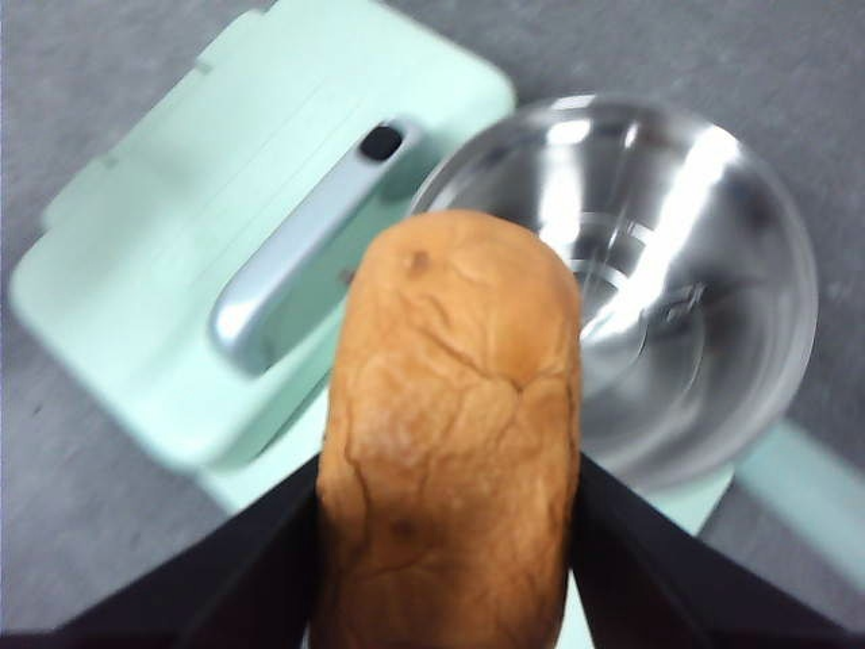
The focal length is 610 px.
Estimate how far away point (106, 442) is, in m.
0.380
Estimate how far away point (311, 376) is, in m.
0.302
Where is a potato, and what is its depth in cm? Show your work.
Position in the image: (453, 433)
Edges: (325, 427), (578, 438)
Span in the image = sqrt((578 - 325)**2 + (438 - 427)**2) = 253 px
Physical span ~ 4.4 cm
Distance = focal length * physical span / span in the image = 610 * 4.4 / 253 = 10.6 cm
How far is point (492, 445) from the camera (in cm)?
9.8
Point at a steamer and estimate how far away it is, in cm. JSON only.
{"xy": [662, 284], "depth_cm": 26.0}
